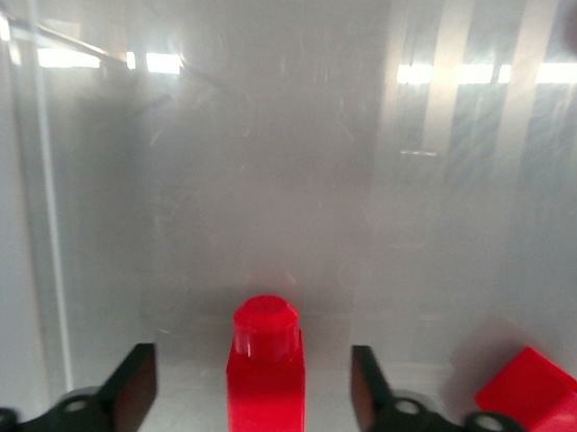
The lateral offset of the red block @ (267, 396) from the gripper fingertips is 0.6cm right.
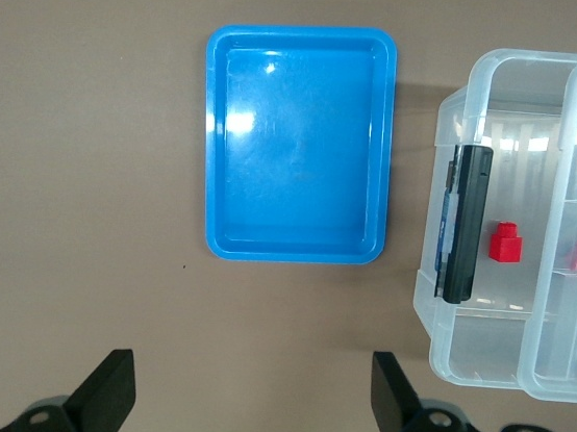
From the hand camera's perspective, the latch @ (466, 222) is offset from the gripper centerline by 3.9cm up.
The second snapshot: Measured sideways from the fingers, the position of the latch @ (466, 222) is 21.6cm right.
